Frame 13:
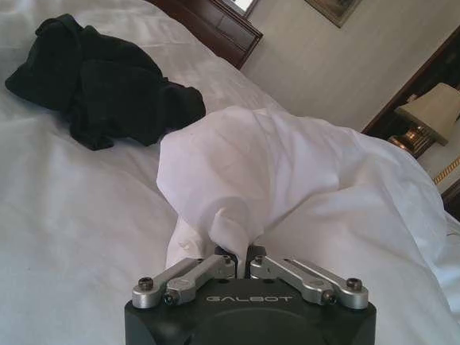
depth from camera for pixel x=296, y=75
138.6 inches
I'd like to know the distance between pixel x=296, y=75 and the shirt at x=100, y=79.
136.2 inches
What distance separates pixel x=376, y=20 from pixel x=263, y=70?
49.0 inches
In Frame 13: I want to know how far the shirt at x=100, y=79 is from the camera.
12.9 inches
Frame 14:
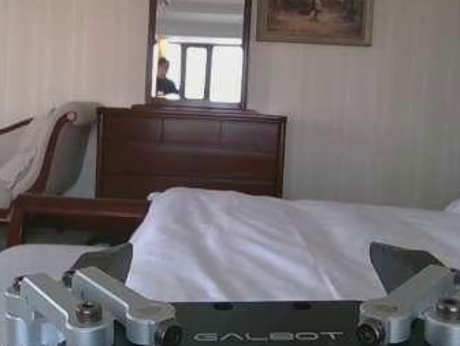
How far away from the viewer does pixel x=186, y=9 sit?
143.8 inches
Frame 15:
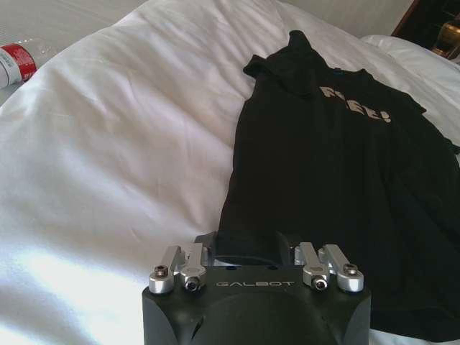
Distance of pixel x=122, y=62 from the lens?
13.5 inches
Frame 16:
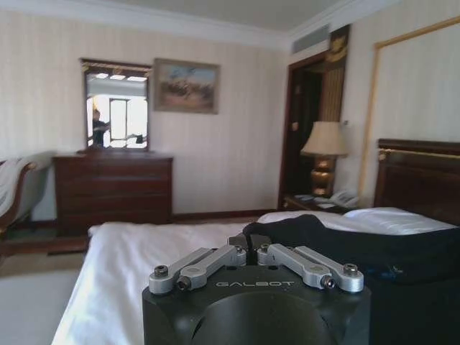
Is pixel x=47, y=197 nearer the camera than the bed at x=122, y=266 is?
no
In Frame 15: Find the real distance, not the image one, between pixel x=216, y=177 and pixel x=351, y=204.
6.2 inches
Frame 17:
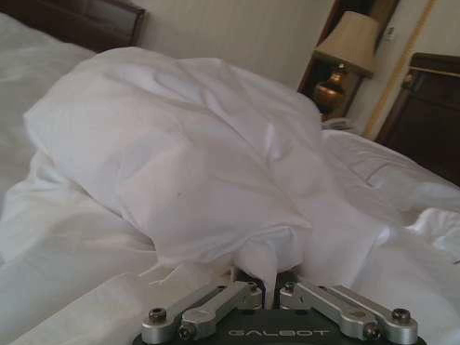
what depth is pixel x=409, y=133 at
74.1 inches
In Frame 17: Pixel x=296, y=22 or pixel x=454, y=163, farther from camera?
pixel x=296, y=22
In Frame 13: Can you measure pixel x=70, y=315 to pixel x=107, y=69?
10.2 inches
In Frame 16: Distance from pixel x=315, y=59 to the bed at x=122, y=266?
119.8 inches
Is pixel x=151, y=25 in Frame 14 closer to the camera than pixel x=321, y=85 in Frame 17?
no
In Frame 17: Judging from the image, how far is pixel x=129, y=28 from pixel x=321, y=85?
62.2 inches
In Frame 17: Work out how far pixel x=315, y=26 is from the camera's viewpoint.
141.2 inches
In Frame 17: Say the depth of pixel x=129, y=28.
116.3 inches
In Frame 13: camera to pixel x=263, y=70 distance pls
138.8 inches
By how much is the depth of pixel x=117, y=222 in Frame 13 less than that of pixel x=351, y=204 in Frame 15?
2.8 inches
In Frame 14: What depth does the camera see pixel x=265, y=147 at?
132.1 inches
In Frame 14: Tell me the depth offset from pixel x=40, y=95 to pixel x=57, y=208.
-74.6 inches
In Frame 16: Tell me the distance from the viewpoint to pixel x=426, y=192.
78.5 inches
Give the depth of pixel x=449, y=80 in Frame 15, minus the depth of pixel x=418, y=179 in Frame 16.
-36.5 inches
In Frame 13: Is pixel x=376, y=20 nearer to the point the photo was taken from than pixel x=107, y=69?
no
